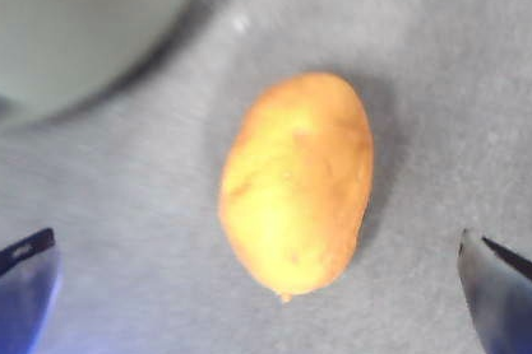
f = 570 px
Would you say the potato seen at column 297, row 178 is left or right of the gripper? Reply in plain English.
=> The potato seen at column 297, row 178? right.
how far forward must the claw go to be level with the potato seen at column 297, row 178
Measure in cm. Reply in plain English.
=> Around 8.8 cm to go.
